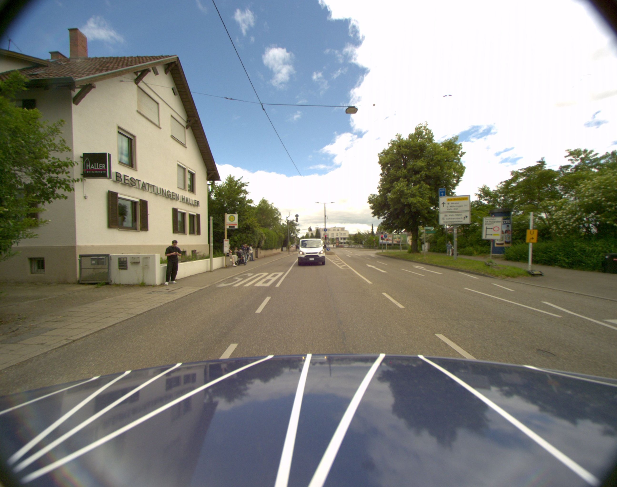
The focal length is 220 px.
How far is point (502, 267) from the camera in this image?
1285cm

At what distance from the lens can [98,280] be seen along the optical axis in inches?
316

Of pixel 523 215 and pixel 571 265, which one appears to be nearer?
pixel 571 265

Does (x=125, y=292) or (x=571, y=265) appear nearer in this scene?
(x=125, y=292)

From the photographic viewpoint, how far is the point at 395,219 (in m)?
26.3

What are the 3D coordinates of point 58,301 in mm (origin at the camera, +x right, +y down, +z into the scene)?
(-7387, 1631, 6371)

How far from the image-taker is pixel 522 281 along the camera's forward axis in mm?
9821

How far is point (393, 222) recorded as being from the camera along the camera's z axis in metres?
26.4

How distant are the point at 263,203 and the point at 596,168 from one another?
3279 centimetres

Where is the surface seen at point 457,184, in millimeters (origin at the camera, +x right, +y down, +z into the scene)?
(15268, -6308, 22317)

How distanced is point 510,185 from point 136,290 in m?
32.0

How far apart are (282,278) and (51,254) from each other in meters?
8.84

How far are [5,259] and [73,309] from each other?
216cm

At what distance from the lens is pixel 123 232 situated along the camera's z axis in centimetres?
1022

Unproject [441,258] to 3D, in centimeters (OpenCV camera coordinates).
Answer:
(1144, 113, 1886)

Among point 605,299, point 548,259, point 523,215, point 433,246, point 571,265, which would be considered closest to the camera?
point 605,299

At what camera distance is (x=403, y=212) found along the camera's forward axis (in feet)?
82.0

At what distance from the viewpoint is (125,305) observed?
6.18 metres

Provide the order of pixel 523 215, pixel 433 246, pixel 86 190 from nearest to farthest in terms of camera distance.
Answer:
1. pixel 86 190
2. pixel 523 215
3. pixel 433 246

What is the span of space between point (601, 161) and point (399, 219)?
13454 mm

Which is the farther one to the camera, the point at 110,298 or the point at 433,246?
the point at 433,246

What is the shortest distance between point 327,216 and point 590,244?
1164 inches

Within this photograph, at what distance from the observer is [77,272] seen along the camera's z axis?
8153mm
